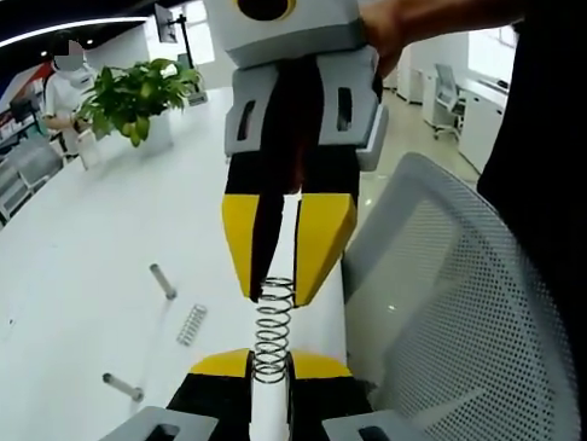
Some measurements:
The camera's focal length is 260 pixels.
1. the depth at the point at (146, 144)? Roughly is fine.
Roughly 67 centimeters from the viewpoint.
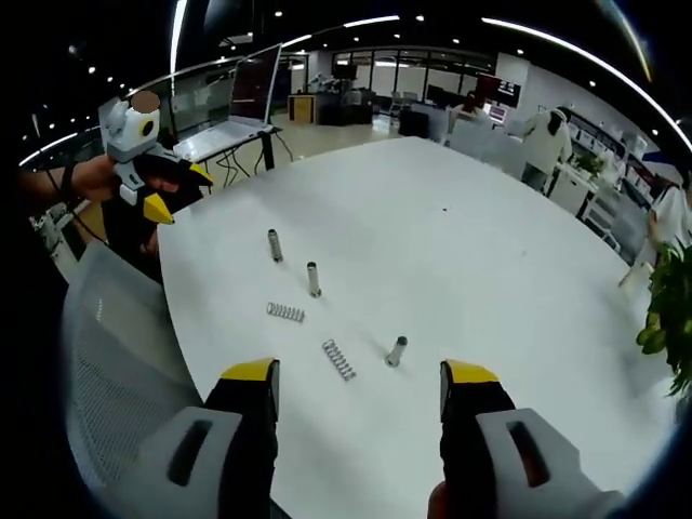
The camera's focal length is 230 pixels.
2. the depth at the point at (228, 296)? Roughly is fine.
Roughly 31 centimeters from the viewpoint.
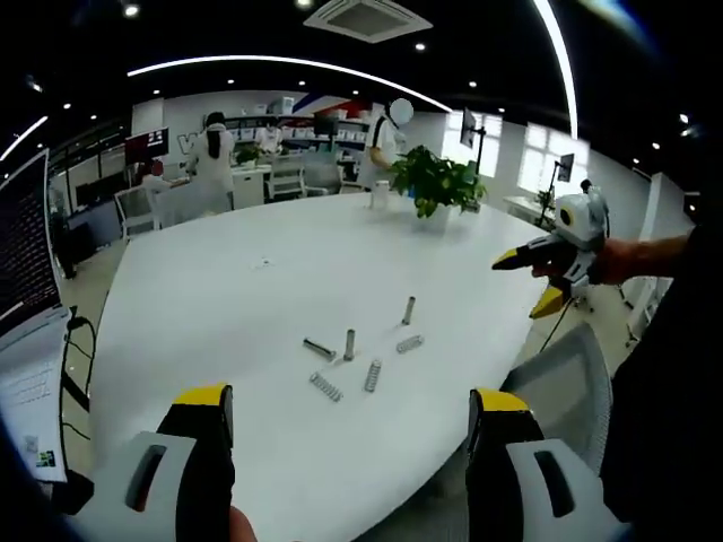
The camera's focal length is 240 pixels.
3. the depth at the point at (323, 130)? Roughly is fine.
Roughly 362 centimeters from the viewpoint.
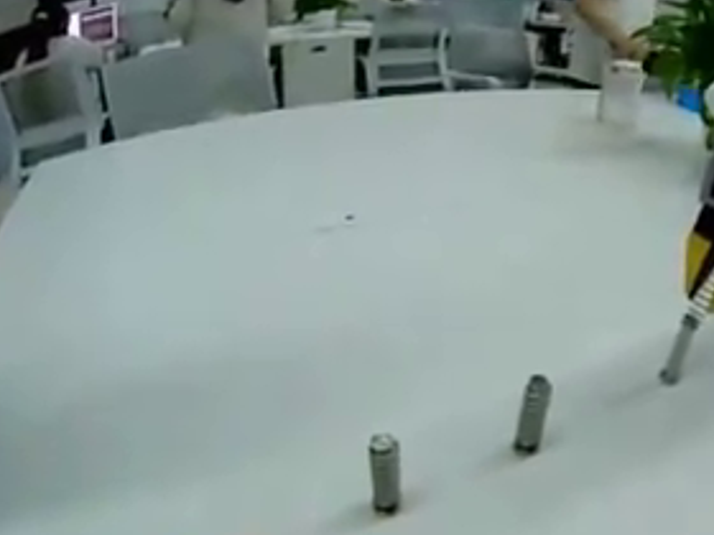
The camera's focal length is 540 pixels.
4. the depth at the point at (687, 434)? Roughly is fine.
Roughly 31 centimeters from the viewpoint.
